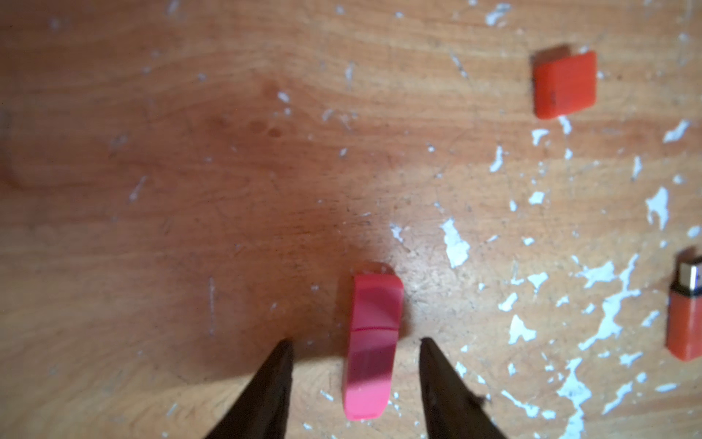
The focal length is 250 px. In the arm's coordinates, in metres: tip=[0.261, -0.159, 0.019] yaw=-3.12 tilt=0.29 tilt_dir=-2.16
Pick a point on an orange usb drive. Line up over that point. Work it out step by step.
Orange usb drive: pixel (564, 78)
Where the gripper would land: (355, 351)
Gap right in the image ≈ 0.071 m
Gap up in the image ≈ 0.092 m
Image right, in the arm's axes = (cos(yaw), sin(yaw)) = (cos(-3.12), sin(-3.12)) = (-1.000, -0.022)
Image up, in the arm's axes = (-sin(yaw), cos(yaw)) = (0.022, -1.000)
Move = gap right · image right + gap up · image up = 0.071 · (-1.000, -0.022) + 0.092 · (0.022, -1.000) = (-0.069, -0.094) m
Target = tip + move = (0.261, -0.159) + (-0.069, -0.094) = (0.192, -0.253) m
Length of the move = √((-0.069)² + (-0.094)²) = 0.117 m
Lined up to begin with (within 0.02 m)? 0.117 ≥ 0.02, so no
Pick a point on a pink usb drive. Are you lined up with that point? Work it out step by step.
Pink usb drive: pixel (378, 290)
Where the gripper would land: (355, 351)
Gap right in the image ≈ 0.009 m
Gap up in the image ≈ 0.026 m
Image right, in the arm's axes = (cos(yaw), sin(yaw)) = (cos(-3.12), sin(-3.12)) = (-1.000, -0.022)
Image up, in the arm's axes = (-sin(yaw), cos(yaw)) = (0.022, -1.000)
Move = gap right · image right + gap up · image up = 0.009 · (-1.000, -0.022) + 0.026 · (0.022, -1.000) = (-0.008, -0.026) m
Target = tip + move = (0.261, -0.159) + (-0.008, -0.026) = (0.253, -0.185) m
Length of the move = √((-0.008)² + (-0.026)²) = 0.027 m
Lined up (within 0.02 m)? 0.027 ≥ 0.02, so no
